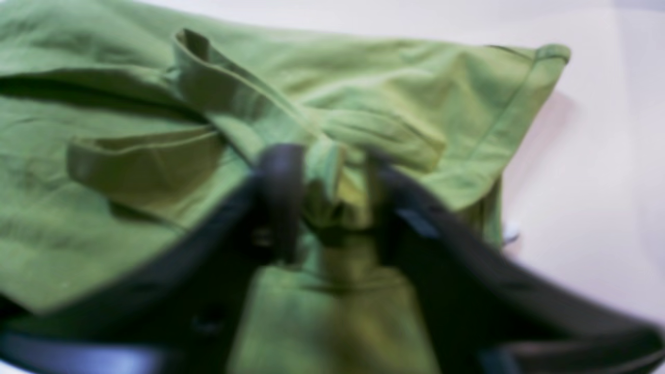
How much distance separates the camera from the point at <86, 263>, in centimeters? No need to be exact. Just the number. 13
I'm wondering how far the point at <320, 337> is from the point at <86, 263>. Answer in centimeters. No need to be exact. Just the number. 12
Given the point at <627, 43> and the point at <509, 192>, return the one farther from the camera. point at <627, 43>
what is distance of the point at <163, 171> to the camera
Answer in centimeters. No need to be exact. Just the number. 13
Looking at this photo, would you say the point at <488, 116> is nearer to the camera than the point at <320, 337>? No
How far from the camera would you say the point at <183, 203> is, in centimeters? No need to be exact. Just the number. 14
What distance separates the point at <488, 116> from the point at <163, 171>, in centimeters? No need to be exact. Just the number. 16
